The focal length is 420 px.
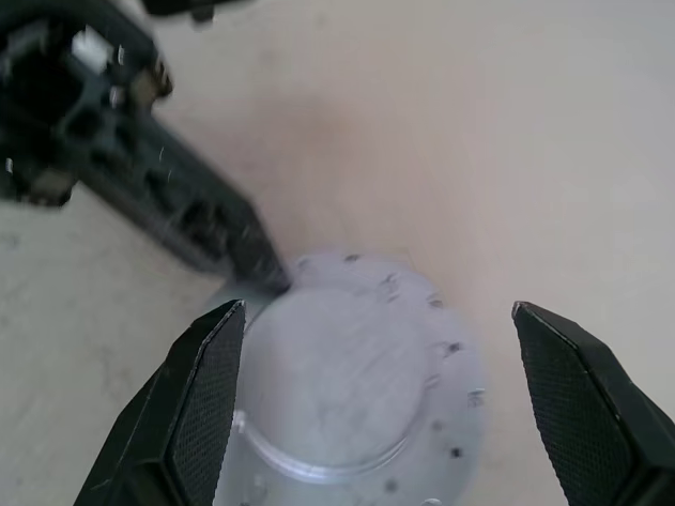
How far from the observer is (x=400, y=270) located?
0.512 ft

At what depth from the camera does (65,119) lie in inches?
4.08

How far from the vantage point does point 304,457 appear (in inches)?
4.65

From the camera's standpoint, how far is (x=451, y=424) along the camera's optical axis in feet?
0.417

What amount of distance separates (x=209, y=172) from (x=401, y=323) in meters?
0.078

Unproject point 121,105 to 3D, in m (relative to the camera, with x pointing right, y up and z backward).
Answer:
(-0.057, 0.039, -0.110)

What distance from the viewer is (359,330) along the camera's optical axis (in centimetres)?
13.8

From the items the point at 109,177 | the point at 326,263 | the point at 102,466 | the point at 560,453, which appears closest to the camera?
the point at 102,466

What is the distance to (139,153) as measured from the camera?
11.2 cm

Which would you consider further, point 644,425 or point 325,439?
point 325,439

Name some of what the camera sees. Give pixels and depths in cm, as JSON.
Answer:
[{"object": "lid", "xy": [344, 387], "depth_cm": 12.7}]

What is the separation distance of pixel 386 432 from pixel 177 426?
75mm

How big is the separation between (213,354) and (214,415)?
0.037ft

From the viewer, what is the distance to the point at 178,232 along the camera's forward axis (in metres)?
0.119

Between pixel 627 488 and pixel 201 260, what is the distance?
11.1cm

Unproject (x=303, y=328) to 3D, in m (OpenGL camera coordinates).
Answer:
(-0.011, -0.025, -0.137)

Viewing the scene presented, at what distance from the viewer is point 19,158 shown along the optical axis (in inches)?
4.08

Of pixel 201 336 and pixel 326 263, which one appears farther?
pixel 326 263
